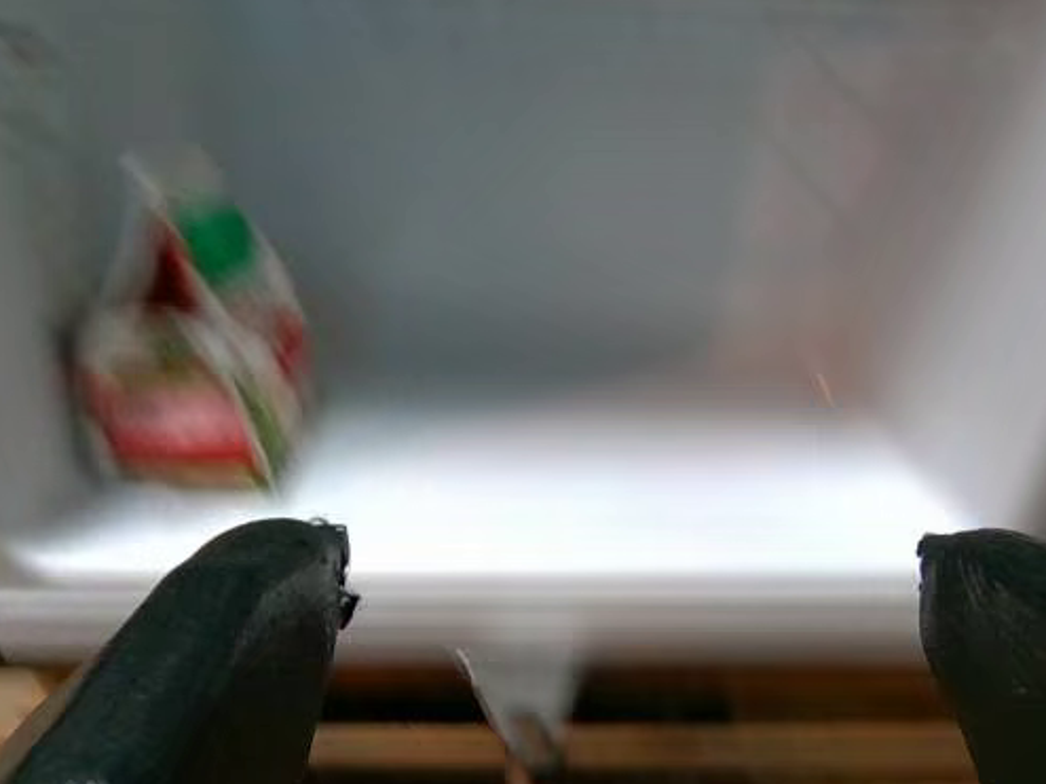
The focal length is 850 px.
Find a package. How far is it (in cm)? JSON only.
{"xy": [189, 347], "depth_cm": 30.5}
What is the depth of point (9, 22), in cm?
28.1
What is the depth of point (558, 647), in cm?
30.3
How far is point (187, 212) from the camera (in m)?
0.297
